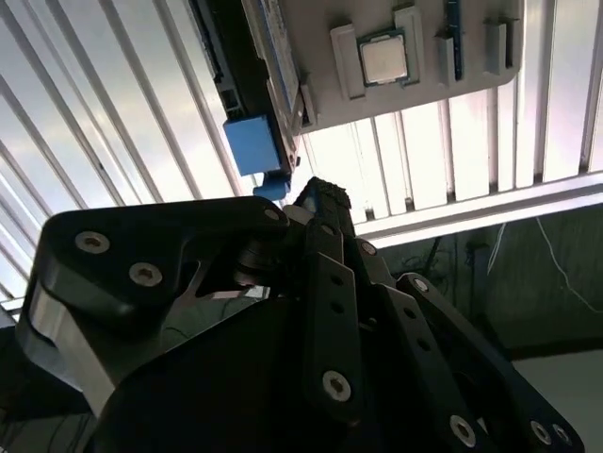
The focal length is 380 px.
The grey holder located at column 424, row 39: more than 64 cm from the lens or not? -> no
Pixel column 72, row 58: more than 60 cm from the lens or not? -> no
Pixel column 306, row 287: more than 6.3 cm from the lens or not? -> yes
Pixel column 50, row 440: more than 90 cm from the lens or not? -> yes
Pixel column 250, row 391: more than 3 cm from the lens or not? -> yes
Pixel column 104, row 125: more than 80 cm from the lens or not? -> no
